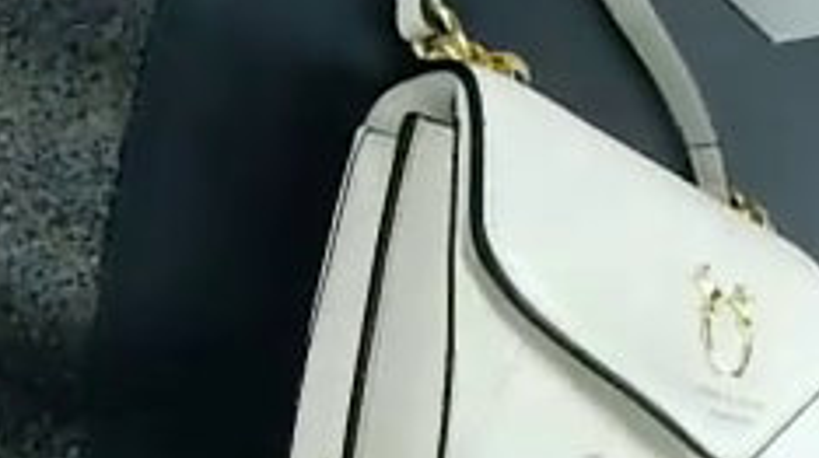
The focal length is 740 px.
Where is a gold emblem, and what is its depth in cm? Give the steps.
Location: (729, 309)
Endpoints: (725, 287), (731, 374)
Apparent span = sqrt((731 - 725)^2 + (374 - 287)^2) = 87 px
Real span: about 2.6 cm
Distance from the camera = focal length * real span / apparent span = 740 * 2.6 / 87 = 22.1 cm
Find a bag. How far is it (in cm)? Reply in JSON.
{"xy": [565, 340], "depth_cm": 16.1}
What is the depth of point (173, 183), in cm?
16.6
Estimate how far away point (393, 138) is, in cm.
17.8
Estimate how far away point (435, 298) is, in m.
0.150
